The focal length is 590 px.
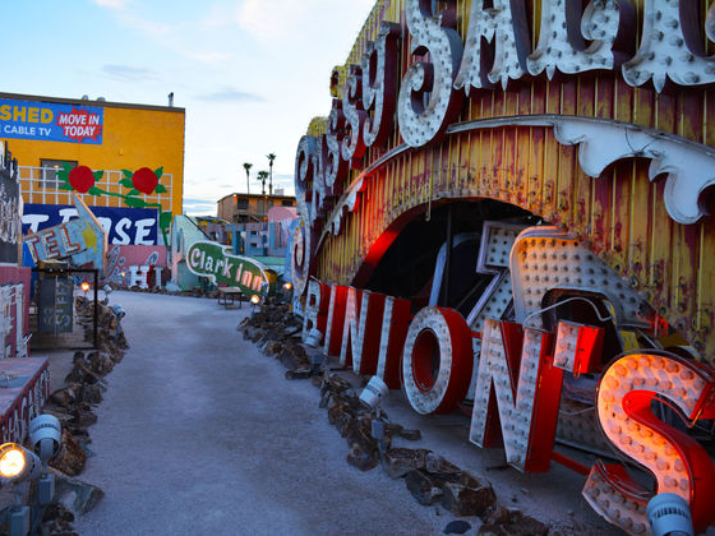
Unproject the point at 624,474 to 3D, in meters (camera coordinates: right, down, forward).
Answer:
(2.43, 1.88, 5.37)

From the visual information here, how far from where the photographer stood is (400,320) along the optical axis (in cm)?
1004

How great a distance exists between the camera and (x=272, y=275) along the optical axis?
2469 cm

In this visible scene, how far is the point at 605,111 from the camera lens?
5760 mm

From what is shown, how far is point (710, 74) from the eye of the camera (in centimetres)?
456

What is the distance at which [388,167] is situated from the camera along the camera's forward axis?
11209 mm

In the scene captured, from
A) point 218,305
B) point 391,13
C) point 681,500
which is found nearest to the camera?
point 681,500

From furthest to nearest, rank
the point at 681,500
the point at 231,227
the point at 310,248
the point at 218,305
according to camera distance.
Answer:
the point at 231,227, the point at 218,305, the point at 310,248, the point at 681,500

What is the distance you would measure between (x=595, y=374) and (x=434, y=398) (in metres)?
2.10

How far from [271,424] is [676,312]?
562cm

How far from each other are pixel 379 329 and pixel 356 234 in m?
2.85

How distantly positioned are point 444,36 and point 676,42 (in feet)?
13.1

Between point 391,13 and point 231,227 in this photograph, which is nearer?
point 391,13

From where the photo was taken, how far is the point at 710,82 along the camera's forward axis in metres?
4.56

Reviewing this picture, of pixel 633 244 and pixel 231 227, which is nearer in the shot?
pixel 633 244

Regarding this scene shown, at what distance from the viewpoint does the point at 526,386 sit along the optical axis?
20.8 feet

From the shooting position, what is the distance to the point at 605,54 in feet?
17.8

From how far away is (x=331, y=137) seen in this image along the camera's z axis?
13808 mm

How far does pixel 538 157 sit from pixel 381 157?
4.84 m

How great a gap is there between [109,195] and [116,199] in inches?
23.3

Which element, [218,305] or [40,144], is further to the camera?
[40,144]

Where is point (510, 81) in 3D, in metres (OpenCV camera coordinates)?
(1.78, -2.18, 6.88)

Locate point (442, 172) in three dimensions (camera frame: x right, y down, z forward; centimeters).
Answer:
(129, -145, 895)
